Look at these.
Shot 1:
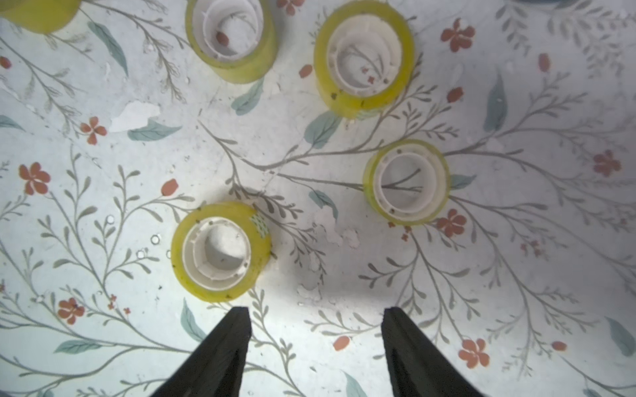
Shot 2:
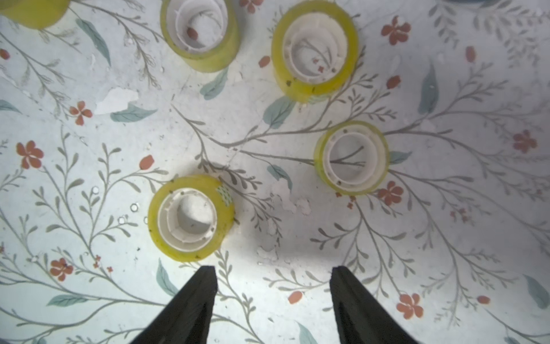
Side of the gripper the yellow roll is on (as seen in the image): left
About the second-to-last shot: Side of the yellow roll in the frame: left.
